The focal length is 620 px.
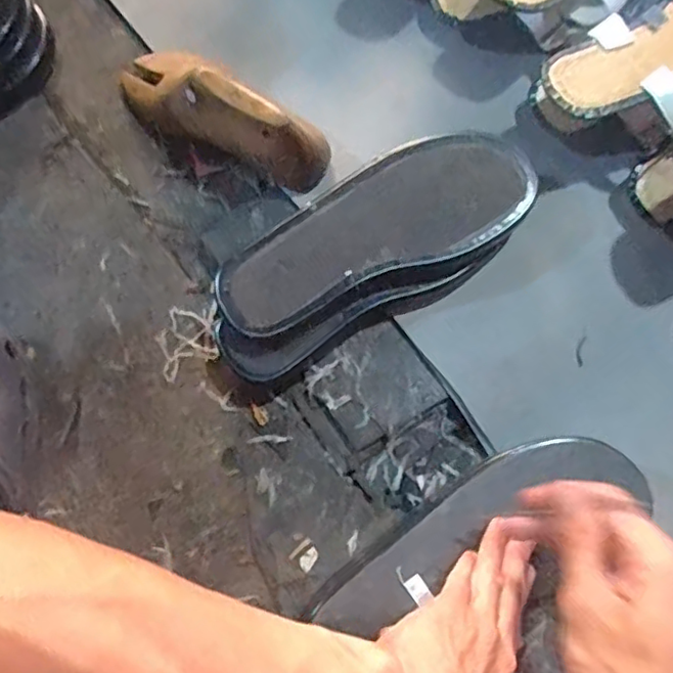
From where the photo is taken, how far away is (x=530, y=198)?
47.6 centimetres

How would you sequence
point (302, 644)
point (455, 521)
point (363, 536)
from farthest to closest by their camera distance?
point (363, 536)
point (455, 521)
point (302, 644)

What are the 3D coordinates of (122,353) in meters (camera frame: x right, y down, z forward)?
(-0.184, 0.014, 0.527)

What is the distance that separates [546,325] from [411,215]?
0.472 ft

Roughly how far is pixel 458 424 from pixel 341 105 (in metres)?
0.315

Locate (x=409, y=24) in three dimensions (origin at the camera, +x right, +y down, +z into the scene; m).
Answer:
(0.068, -0.290, 0.572)

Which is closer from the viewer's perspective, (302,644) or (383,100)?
(302,644)

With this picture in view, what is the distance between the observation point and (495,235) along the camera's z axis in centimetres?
47.1

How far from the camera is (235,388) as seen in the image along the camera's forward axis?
514 millimetres

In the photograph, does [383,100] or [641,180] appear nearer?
[641,180]

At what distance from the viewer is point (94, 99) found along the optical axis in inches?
23.21

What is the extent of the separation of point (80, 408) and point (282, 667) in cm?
33.4

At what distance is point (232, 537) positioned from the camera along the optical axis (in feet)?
1.636

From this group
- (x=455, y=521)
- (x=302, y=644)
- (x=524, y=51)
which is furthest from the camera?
(x=524, y=51)

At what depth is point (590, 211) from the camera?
50.8cm

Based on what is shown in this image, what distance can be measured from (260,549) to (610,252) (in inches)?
14.65

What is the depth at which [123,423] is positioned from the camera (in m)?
0.523

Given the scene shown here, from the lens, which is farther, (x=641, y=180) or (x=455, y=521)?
(x=641, y=180)

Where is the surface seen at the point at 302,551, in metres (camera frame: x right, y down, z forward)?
(-0.027, 0.172, 0.493)

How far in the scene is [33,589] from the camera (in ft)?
0.771

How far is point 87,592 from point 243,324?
25.1 centimetres

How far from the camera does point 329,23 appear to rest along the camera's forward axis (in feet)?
1.945

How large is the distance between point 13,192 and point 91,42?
170mm
